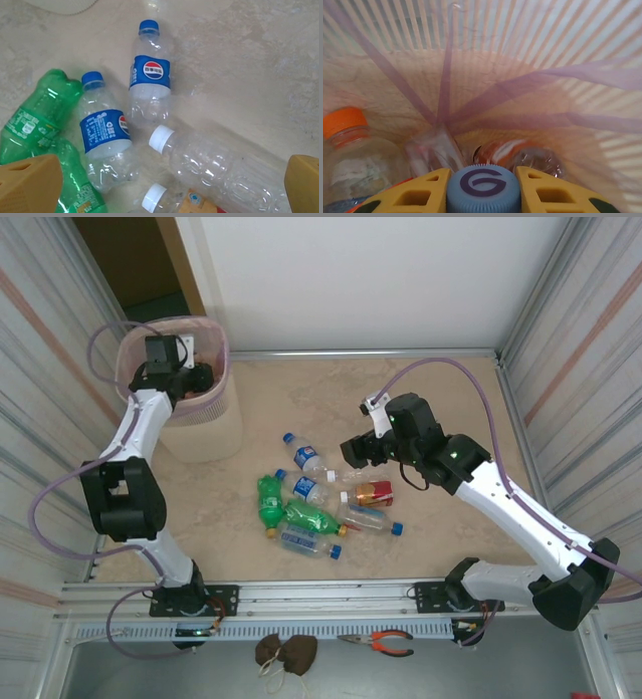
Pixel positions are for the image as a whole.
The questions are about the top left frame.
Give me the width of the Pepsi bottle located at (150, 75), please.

About 5.1 cm.

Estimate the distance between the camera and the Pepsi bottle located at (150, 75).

About 33.4 cm.

